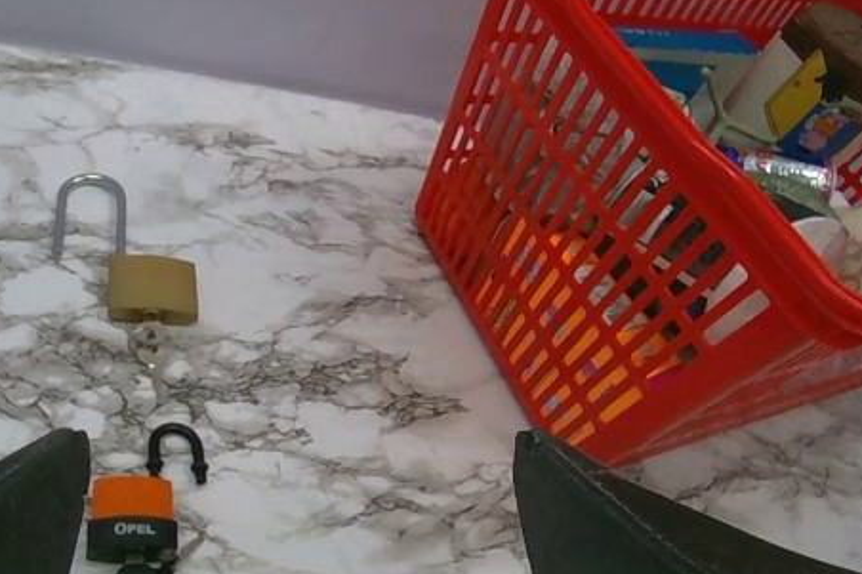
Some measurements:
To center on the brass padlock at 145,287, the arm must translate left.
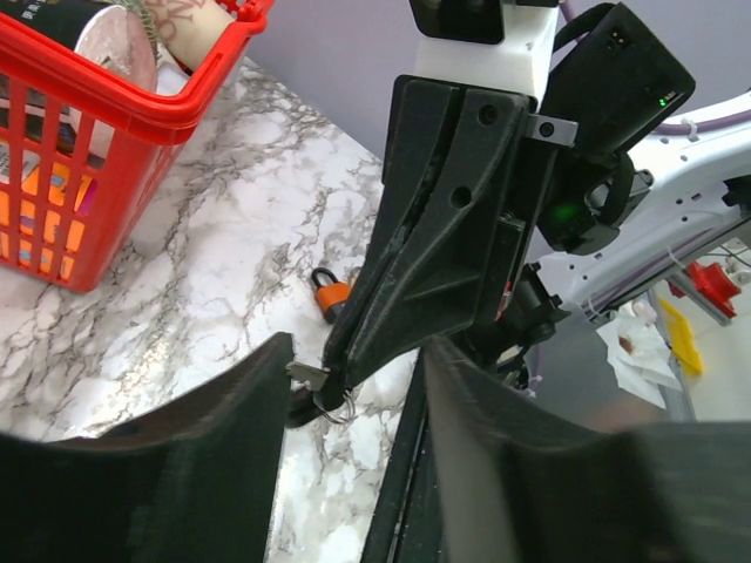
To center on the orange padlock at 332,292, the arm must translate left.
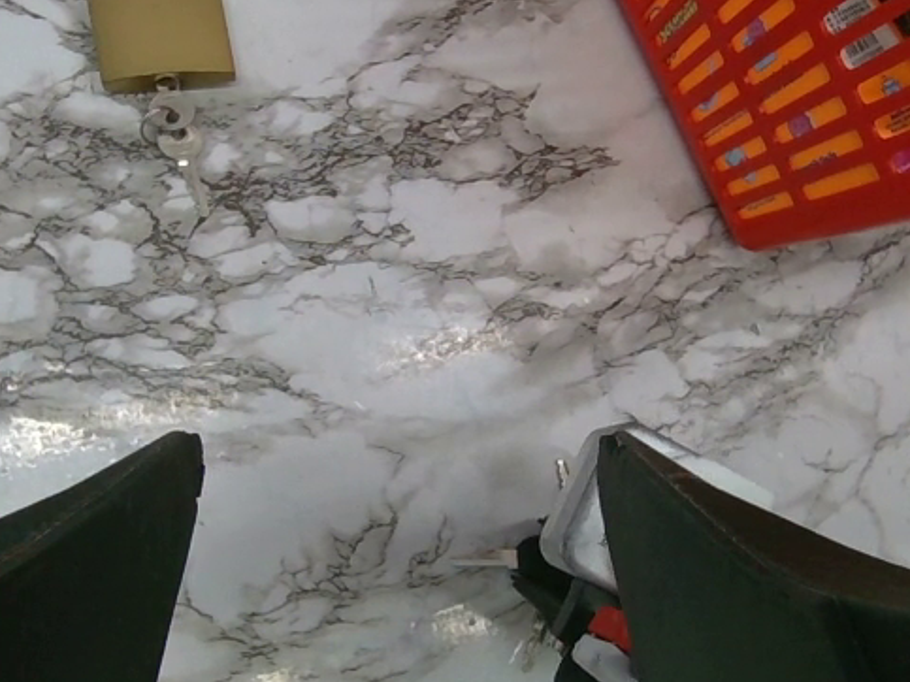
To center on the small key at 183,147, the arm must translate left.
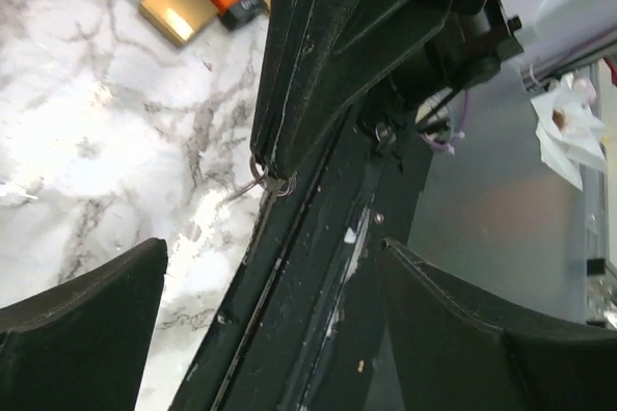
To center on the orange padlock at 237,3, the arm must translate left.
